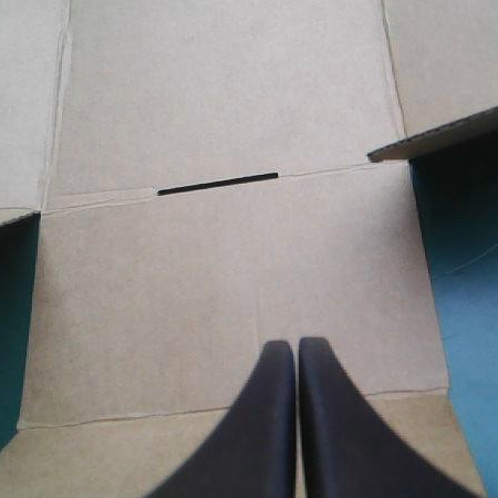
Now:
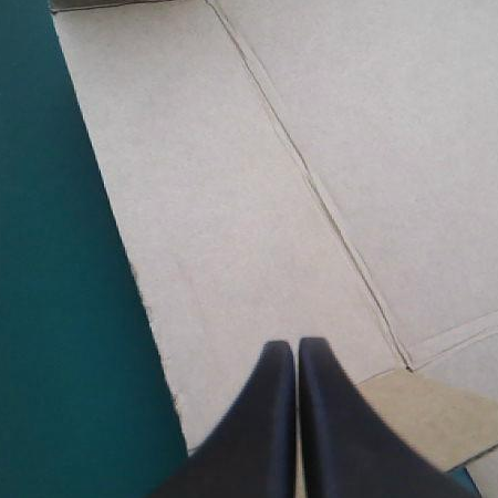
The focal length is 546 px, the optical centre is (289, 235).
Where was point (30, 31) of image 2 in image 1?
out of view
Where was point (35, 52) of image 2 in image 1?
out of view
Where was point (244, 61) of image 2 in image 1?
out of view
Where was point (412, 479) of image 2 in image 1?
on the gripper
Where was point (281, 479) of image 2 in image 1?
on the gripper
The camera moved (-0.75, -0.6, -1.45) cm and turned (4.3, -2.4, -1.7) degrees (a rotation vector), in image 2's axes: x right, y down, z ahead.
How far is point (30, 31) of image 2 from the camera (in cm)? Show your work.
Match in image 1: out of view, so can't triangulate
Depth ≈ 35.3 cm
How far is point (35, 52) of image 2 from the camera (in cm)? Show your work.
Match in image 1: out of view, so can't triangulate
Depth ≈ 34.5 cm
